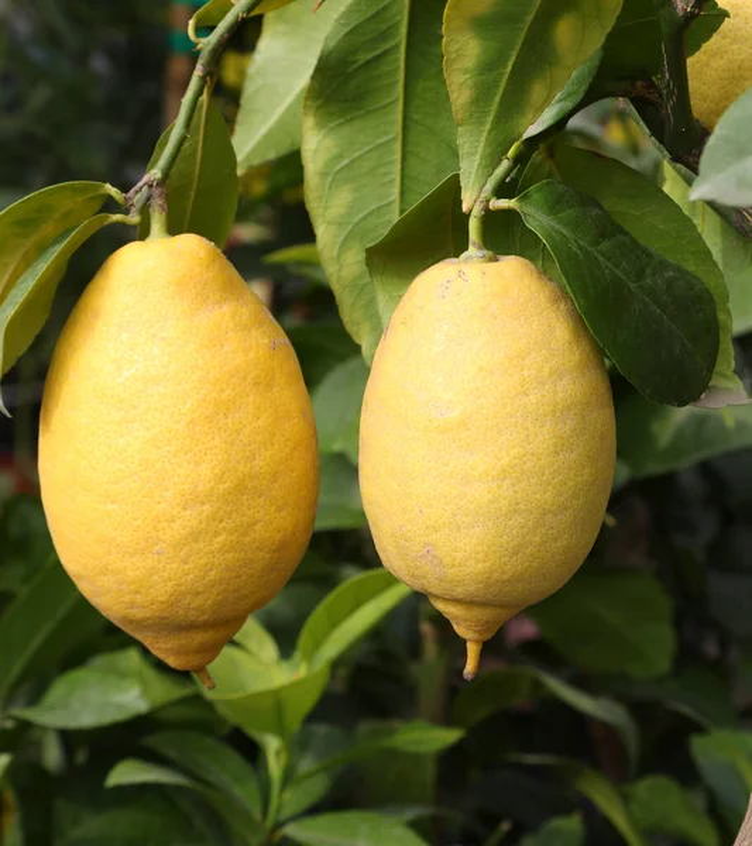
estimated depth of the green stem @ [486, 202] ... 39 centimeters
